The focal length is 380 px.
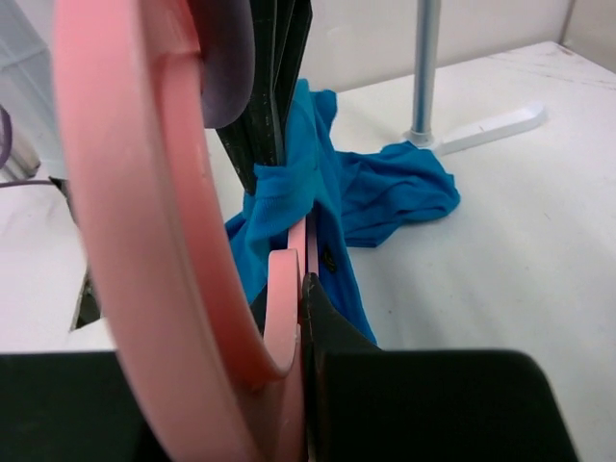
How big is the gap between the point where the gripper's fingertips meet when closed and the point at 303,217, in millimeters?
27

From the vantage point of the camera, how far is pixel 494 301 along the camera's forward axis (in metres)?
0.368

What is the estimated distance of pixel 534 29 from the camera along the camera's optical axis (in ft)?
2.283

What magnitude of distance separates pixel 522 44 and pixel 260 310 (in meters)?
0.827

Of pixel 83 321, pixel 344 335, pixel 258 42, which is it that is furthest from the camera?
pixel 83 321

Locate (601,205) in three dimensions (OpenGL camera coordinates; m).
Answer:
(0.329, 0.032, -0.425)

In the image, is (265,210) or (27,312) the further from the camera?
(27,312)

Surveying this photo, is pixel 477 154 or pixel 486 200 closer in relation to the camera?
pixel 486 200

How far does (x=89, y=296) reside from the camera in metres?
0.466

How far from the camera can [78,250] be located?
0.523 metres

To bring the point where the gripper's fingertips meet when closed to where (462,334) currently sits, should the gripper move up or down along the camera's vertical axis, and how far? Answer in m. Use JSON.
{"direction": "down", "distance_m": 0.074}

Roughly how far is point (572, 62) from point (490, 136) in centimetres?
27.7

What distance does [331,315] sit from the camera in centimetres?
10.1

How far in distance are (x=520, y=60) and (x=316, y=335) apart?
30.50 inches

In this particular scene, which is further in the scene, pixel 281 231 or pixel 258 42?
pixel 281 231

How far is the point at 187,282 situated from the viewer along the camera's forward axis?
38 mm

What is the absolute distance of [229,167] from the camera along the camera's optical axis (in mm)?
588

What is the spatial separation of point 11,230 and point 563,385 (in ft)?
2.399

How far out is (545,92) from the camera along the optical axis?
0.592 m

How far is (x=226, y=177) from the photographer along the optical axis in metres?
0.574

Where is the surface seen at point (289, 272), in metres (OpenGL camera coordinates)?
(-0.007, -0.013, -0.128)

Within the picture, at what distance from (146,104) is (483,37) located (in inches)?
31.80

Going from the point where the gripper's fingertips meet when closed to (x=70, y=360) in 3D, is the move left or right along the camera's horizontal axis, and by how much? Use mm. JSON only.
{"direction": "left", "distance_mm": 17}

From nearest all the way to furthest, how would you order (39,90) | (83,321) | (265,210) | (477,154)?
1. (265,210)
2. (39,90)
3. (83,321)
4. (477,154)

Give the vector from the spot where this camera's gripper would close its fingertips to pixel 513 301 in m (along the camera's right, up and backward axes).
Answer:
(0.202, -0.046, -0.215)

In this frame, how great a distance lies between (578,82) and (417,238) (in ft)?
1.386

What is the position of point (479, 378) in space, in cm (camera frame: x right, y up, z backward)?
(1.5, -1.3, -3.3)
